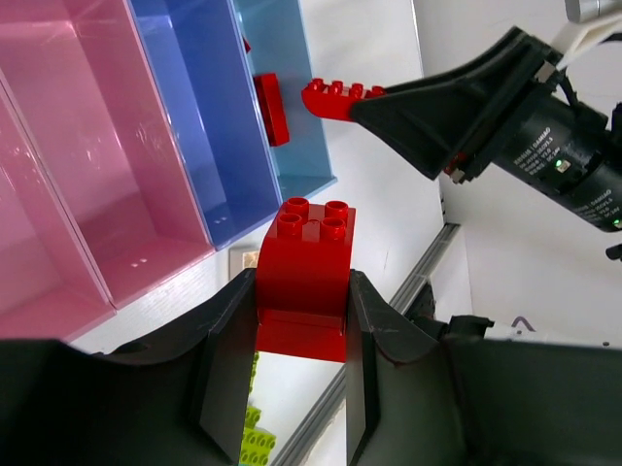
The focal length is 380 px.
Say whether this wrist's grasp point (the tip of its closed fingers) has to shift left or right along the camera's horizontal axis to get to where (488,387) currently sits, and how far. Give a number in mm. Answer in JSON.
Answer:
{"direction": "right", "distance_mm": 21}

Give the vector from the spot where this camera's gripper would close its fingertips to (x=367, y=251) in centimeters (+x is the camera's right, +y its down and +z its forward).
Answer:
(8.9, 0.6, 41.1)

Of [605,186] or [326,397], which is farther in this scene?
[326,397]

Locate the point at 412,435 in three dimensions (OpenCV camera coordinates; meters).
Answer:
(0.013, 0.025, 0.048)

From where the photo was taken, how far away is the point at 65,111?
0.249m

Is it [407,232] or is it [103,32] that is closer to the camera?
[103,32]

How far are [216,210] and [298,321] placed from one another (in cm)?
22.4

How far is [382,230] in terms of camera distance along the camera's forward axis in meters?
0.587

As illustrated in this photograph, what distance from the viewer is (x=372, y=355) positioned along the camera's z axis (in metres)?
0.068

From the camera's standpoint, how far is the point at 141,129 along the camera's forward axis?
0.827 ft

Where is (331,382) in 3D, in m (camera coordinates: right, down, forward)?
(0.029, 0.202, 0.525)

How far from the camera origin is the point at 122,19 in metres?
0.212

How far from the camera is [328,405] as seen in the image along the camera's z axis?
52.2cm

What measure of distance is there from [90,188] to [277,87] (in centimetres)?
18.0

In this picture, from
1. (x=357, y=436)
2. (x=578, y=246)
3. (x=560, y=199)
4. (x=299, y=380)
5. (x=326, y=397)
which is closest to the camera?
(x=357, y=436)

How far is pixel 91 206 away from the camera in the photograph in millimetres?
267

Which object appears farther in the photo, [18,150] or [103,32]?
[103,32]

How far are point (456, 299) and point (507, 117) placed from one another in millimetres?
681

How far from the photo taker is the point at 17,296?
0.239 metres

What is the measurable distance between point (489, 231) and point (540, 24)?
1.271 feet

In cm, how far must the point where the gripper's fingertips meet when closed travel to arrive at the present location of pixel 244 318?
3.9

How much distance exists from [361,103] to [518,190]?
1.841ft

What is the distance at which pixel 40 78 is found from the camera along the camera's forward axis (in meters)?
0.237

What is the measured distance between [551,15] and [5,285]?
2.357ft

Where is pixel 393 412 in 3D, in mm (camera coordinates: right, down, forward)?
(12, 26, 56)

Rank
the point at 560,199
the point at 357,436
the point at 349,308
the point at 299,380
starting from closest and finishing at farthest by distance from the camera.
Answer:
1. the point at 357,436
2. the point at 349,308
3. the point at 560,199
4. the point at 299,380

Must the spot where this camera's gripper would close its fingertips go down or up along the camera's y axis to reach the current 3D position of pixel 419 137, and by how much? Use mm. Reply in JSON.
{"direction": "up", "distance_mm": 87}
